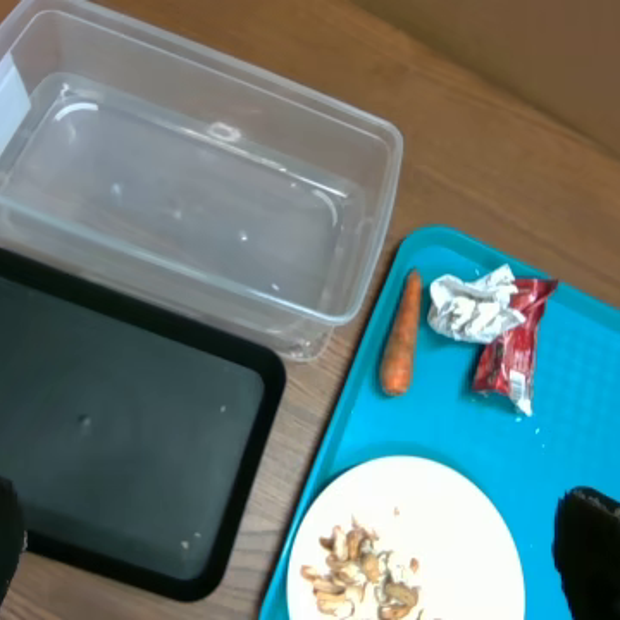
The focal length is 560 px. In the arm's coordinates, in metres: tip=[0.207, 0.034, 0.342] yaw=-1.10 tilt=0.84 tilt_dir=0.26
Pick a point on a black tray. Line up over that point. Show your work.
Black tray: at (45, 384)
Where the gripper would land: (179, 517)
Offset right in the picture ≈ -0.108 m
Offset up in the picture ≈ 0.093 m
Picture right, in the arm's axes = (cos(yaw), sin(yaw)) = (cos(-1.10), sin(-1.10)) = (0.454, -0.891)
Picture up, in the arm's axes = (-sin(yaw), cos(yaw)) = (0.891, 0.454)
Move = offset right × picture right + offset up × picture up = -0.108 × (0.454, -0.891) + 0.093 × (0.891, 0.454) = (0.034, 0.138) m
Goal = tip + move = (0.207, 0.034) + (0.034, 0.138) = (0.241, 0.172) m
Distance to move = √(0.034² + 0.138²) = 0.142 m
Already lined up (within 0.02 m)? 0.142 ≥ 0.02, so no
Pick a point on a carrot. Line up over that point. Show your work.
Carrot: at (398, 359)
Where the gripper would land: (179, 517)
Offset right in the picture ≈ 0.171 m
Offset up in the picture ≈ 0.128 m
Picture right, in the arm's axes = (cos(yaw), sin(yaw)) = (cos(-1.10), sin(-1.10)) = (0.454, -0.891)
Picture up, in the arm's axes = (-sin(yaw), cos(yaw)) = (0.891, 0.454)
Move = offset right × picture right + offset up × picture up = 0.171 × (0.454, -0.891) + 0.128 × (0.891, 0.454) = (0.192, -0.094) m
Goal = tip + move = (0.207, 0.034) + (0.192, -0.094) = (0.399, -0.060) m
Distance to move = √(0.192² + (-0.094)²) = 0.214 m
Already lined up (within 0.02 m)? 0.214 ≥ 0.02, so no
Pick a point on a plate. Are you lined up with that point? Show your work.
Plate: at (405, 496)
Where the gripper would land: (179, 517)
Offset right in the picture ≈ 0.180 m
Offset up in the picture ≈ 0.018 m
Picture right, in the arm's axes = (cos(yaw), sin(yaw)) = (cos(-1.10), sin(-1.10)) = (0.454, -0.891)
Picture up, in the arm's axes = (-sin(yaw), cos(yaw)) = (0.891, 0.454)
Move = offset right × picture right + offset up × picture up = 0.180 × (0.454, -0.891) + 0.018 × (0.891, 0.454) = (0.098, -0.152) m
Goal = tip + move = (0.207, 0.034) + (0.098, -0.152) = (0.305, -0.118) m
Distance to move = √(0.098² + (-0.152)²) = 0.181 m
Lined up (within 0.02 m)? 0.181 ≥ 0.02, so no
